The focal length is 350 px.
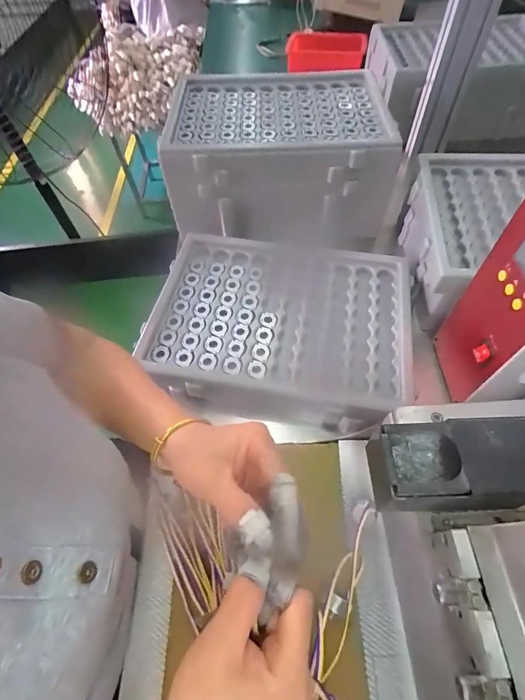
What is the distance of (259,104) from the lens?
0.648 meters

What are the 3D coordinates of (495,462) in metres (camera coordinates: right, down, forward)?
(0.176, 0.084, 0.263)

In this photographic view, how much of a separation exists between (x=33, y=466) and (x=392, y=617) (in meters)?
0.348

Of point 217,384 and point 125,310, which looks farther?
point 125,310

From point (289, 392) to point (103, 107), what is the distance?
5.426 feet

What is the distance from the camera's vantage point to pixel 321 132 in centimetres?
58.2

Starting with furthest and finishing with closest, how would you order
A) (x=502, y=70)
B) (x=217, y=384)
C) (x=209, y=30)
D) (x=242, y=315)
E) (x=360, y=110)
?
(x=209, y=30) > (x=502, y=70) > (x=360, y=110) > (x=242, y=315) > (x=217, y=384)

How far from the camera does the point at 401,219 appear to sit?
0.673 metres

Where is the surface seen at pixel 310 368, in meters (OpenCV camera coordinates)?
(0.069, 0.025, 0.499)

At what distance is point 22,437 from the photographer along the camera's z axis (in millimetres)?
230

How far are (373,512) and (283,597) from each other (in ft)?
0.666

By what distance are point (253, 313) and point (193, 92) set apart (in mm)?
480

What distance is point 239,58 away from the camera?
68.81 inches

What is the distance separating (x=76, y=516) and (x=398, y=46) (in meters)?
1.160

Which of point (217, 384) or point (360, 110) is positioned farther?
point (360, 110)

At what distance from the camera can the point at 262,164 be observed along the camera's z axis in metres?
0.543

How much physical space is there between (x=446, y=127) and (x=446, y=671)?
108.6 cm

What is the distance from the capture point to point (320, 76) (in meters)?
0.685

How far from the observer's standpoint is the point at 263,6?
58.69 inches

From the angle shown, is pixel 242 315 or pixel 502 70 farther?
pixel 502 70

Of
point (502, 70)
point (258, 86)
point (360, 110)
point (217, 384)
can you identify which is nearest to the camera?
point (217, 384)

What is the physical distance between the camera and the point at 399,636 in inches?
13.32

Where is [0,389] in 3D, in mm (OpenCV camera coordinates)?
(-169, 25, 231)
